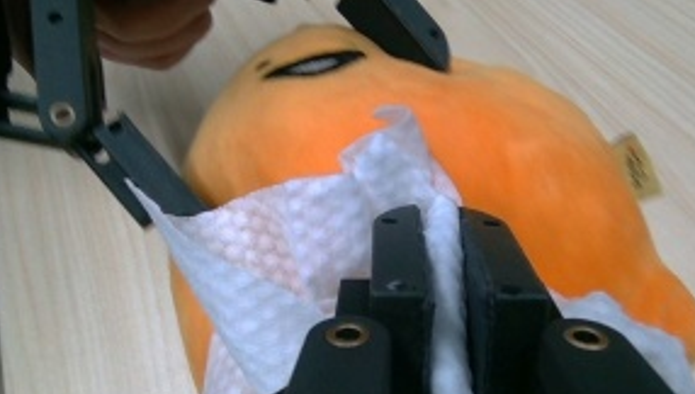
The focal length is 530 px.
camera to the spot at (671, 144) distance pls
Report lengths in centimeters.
22.1 centimeters
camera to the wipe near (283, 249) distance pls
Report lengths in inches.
4.2 inches
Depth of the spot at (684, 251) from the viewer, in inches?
7.4 inches
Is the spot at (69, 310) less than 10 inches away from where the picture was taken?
yes
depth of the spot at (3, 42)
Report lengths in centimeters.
12.9 centimeters
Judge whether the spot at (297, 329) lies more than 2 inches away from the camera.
yes
